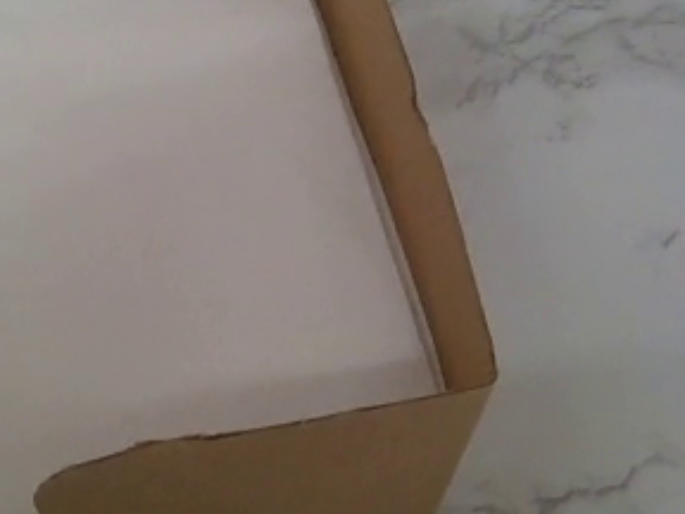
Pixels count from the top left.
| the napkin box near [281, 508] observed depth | 143 mm |
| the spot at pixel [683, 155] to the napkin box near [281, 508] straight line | 143 mm |
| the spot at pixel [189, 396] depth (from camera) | 135 mm |
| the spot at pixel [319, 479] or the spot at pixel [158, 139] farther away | the spot at pixel [158, 139] |
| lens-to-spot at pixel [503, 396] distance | 191 mm |
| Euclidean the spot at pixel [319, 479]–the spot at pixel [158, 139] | 64 mm |
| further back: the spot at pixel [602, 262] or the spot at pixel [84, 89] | the spot at pixel [602, 262] |
